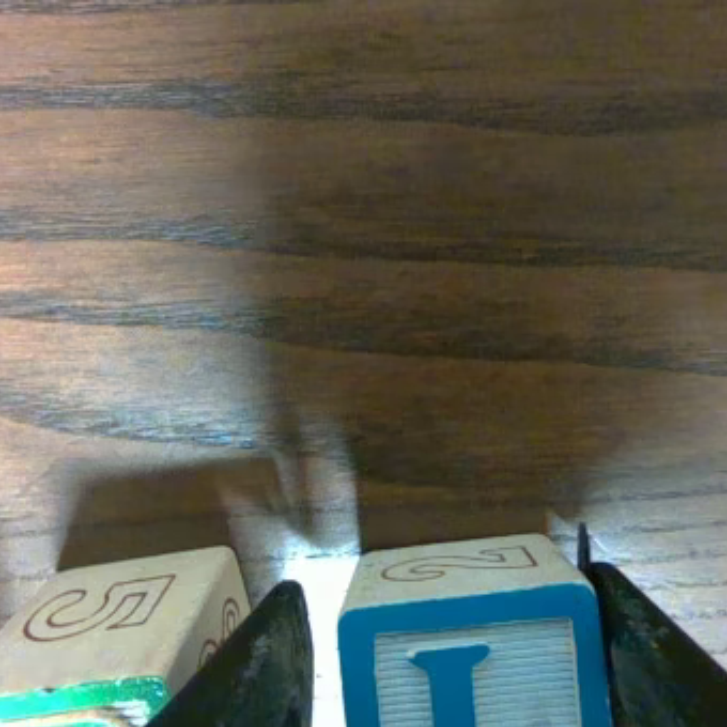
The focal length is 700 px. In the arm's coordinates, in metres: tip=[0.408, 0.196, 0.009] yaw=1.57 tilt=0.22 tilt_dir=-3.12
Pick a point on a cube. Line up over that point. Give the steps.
Cube: at (467, 631)
Where the gripper would land: (427, 635)
Gap right in the picture ≈ 0.005 m
Gap up in the picture ≈ 0.008 m
Picture right, in the arm's axes = (cos(yaw), sin(yaw)) = (cos(1.57), sin(1.57)) = (0.001, 1.000)
Picture up, in the arm's axes = (-sin(yaw), cos(yaw)) = (-1.000, 0.001)
Move = gap right × picture right + gap up × picture up = 0.005 × (0.001, 1.000) + 0.008 × (-1.000, 0.001) = (-0.008, 0.005) m
New position = tip + move = (0.408, 0.196) + (-0.008, 0.005) = (0.400, 0.201) m
Length of the move = √((-0.008)² + 0.005²) = 0.009 m
Lined up already (within 0.02 m)? 0.009 < 0.02, so yes
